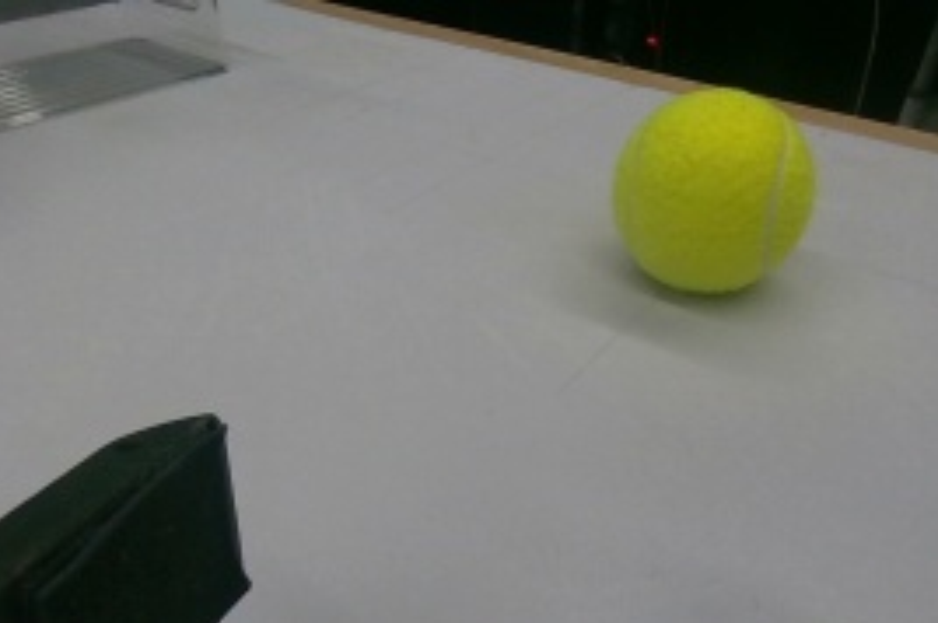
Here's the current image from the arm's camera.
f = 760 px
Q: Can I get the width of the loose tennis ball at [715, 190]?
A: Around 6.3 centimeters, I'd say.
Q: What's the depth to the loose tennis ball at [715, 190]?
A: About 22.6 centimeters from the camera.
